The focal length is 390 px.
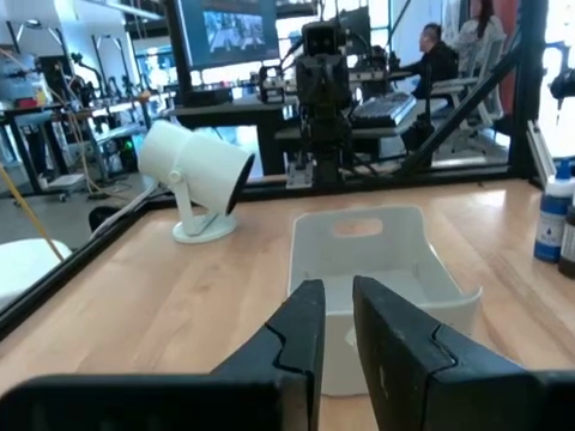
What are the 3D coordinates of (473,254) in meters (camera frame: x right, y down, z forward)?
(0.234, 0.049, 0.478)

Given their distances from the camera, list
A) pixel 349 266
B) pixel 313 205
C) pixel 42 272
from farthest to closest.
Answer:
pixel 42 272, pixel 313 205, pixel 349 266

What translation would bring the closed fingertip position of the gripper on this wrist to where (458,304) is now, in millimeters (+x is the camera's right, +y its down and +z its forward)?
(103, 40, 150)

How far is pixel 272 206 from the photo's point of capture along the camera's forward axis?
28.76 inches

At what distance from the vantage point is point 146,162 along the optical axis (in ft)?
1.901

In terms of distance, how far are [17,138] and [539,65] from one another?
4150 millimetres

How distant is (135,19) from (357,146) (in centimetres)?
426.6

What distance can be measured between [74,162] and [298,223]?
14.110ft

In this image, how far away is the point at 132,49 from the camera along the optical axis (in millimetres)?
4259

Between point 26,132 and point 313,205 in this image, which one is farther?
point 26,132

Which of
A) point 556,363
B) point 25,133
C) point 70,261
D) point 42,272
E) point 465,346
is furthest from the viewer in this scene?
point 25,133

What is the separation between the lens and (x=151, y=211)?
779mm

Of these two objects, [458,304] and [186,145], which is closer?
[458,304]

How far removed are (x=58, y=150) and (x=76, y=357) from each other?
413.1cm

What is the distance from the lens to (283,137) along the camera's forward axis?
1114mm

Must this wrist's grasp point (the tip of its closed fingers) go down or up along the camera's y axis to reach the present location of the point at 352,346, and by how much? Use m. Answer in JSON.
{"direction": "down", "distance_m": 0.073}

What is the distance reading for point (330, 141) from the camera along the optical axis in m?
0.724

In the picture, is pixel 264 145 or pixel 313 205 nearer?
pixel 313 205

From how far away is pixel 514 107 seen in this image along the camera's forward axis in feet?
2.250

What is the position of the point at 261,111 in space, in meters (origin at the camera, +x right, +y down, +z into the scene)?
(-0.077, -0.312, 1.176)

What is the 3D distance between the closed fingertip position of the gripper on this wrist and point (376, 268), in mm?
361

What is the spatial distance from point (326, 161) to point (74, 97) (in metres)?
3.813

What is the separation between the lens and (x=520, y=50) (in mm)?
645

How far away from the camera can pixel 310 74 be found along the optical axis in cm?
52.4

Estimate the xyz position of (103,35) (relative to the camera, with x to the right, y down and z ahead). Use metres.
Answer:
(-2.050, -2.012, 4.384)

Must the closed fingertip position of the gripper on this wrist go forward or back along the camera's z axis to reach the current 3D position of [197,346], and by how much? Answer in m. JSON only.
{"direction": "forward", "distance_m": 0.272}

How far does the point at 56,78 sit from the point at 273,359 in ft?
14.358
